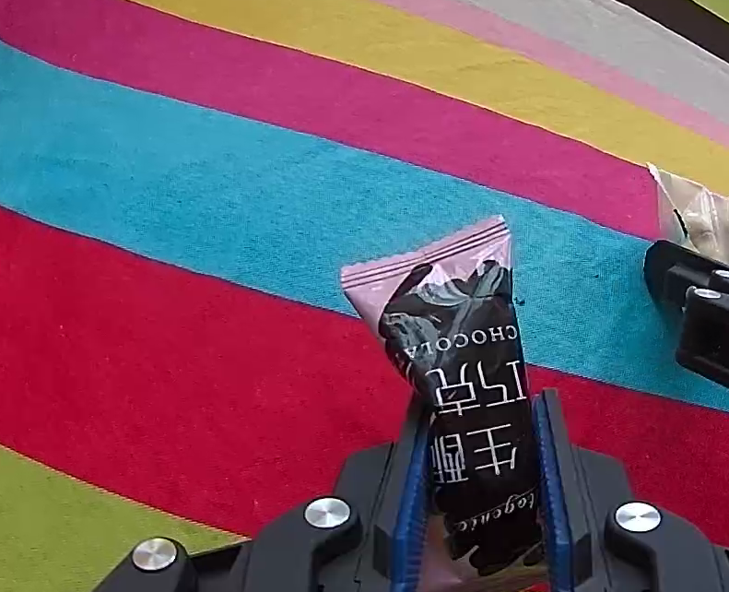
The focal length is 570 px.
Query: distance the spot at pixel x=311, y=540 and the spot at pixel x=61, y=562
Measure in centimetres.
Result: 9.2
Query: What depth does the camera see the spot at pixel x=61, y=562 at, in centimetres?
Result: 12.1
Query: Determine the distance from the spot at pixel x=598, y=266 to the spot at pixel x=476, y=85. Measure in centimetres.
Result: 9.5
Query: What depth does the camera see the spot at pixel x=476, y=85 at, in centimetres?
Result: 22.7
